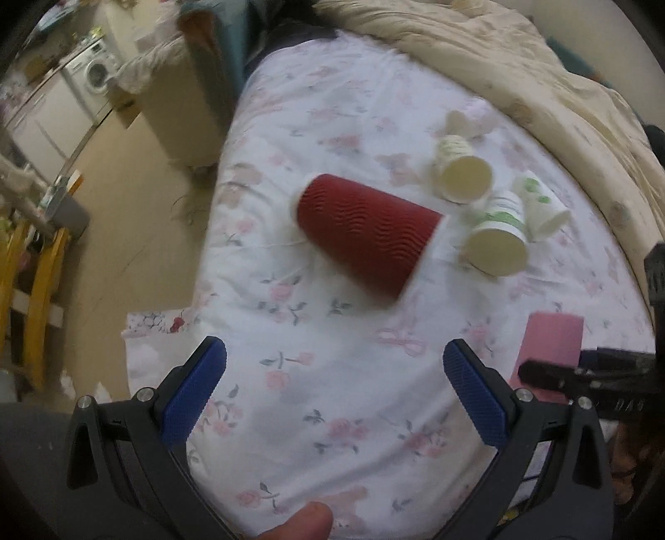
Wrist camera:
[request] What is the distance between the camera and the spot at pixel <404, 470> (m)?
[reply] 0.164 meters.
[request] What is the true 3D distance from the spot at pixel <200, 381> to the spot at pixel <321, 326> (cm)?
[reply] 14.4 centimeters.
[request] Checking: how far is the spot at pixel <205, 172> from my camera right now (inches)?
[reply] 34.8 inches.
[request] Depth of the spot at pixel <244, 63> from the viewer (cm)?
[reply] 35.2 centimeters.
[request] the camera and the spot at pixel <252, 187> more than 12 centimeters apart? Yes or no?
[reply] Yes.
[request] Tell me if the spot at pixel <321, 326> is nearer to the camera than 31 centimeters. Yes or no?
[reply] Yes.
